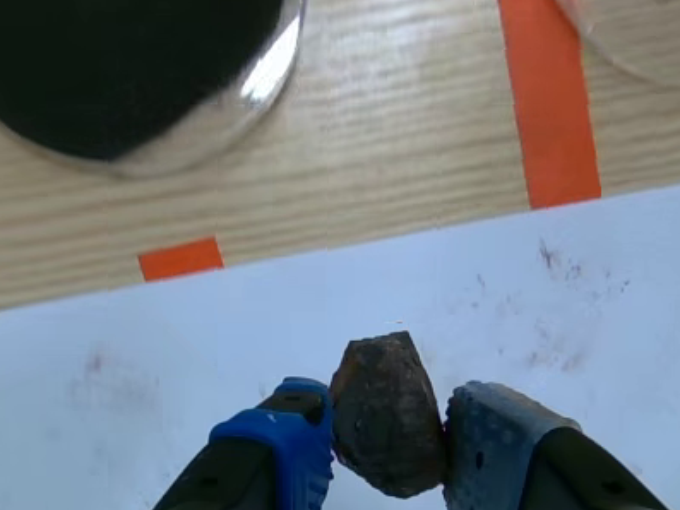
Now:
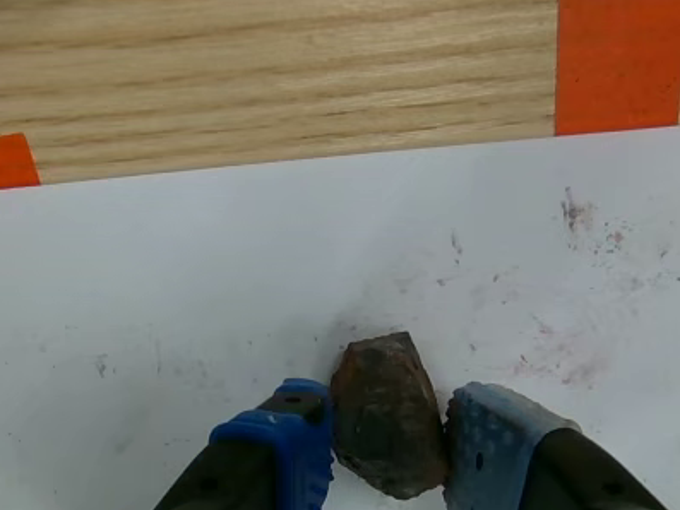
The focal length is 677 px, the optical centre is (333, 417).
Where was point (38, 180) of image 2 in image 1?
[222, 264]
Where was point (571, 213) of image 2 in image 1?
[546, 255]
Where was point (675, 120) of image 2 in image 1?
[599, 196]
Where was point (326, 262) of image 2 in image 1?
[401, 299]
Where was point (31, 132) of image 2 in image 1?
[219, 235]
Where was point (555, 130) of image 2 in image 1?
[531, 207]
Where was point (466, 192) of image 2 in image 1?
[482, 248]
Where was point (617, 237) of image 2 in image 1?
[577, 268]
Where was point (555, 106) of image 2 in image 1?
[528, 194]
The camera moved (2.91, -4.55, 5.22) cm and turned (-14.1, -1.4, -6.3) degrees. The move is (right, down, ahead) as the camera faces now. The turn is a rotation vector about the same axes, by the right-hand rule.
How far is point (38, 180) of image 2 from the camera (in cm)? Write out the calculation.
Match in image 1: (222, 264)
Lens distortion: small
Without the rotation = (222, 264) rotated by (14.1, 1.4, 6.3) degrees = (258, 64)
Disparity in x = 258 - 38 = 220 px
Pixels from centre = 258 - 333 = -75 px
Depth = (focal length * move right - pixels from centre * move ahead) / disparity = (677 * 2.91 - (-75) * 5.22) / 220 = (1970.07 - (-391.5)) / 220 = 2361.57 / 220 = 10.7 cm
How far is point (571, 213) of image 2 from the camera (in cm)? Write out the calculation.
Match in image 1: (546, 255)
Lens distortion: small
Without the rotation = (546, 255) rotated by (14.1, 1.4, 6.3) degrees = (613, 91)
Disparity in y = 91 - 213 = -122 px
Pixels from centre = 91 - 417 = -326 px
Depth = (focal length * move down - pixels from centre * move ahead) / disparity = (677 * (-4.55) - (-326) * 5.22) / (-122) = (-3080.35 - (-1701.72)) / (-122) = -1378.63 / (-122) = 11.3 cm
